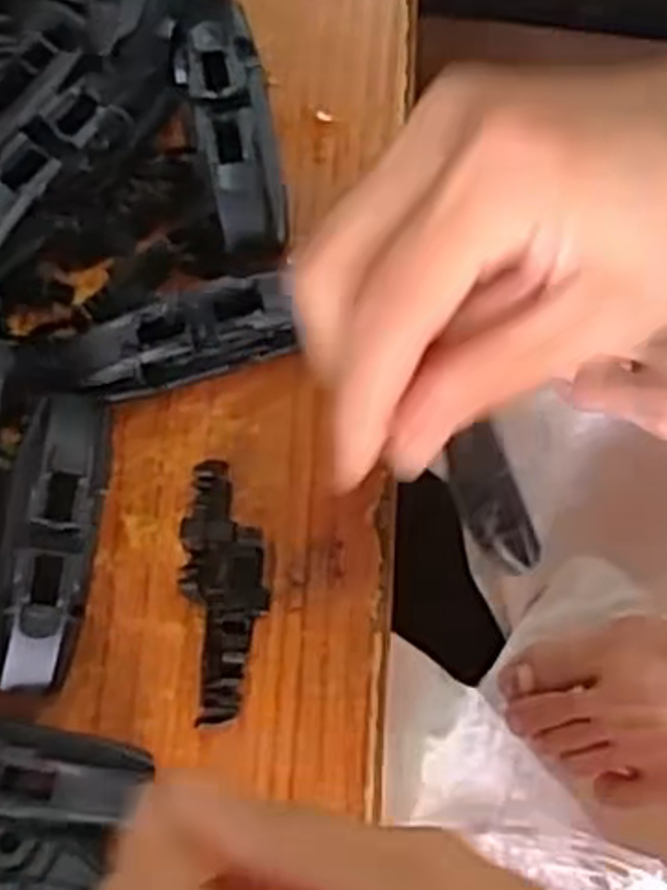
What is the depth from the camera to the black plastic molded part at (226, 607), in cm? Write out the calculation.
Edge pixels: (206, 460), (233, 720)
True size across the view ≈ 6.5 cm
Apparent size = √((233 - 206)² + (720 - 460)²) = 261 px
Focal length ≈ 1180 px
Distance from the camera = focal length · true size / apparent size = 1180 · 6.5 / 261 = 29.4 cm
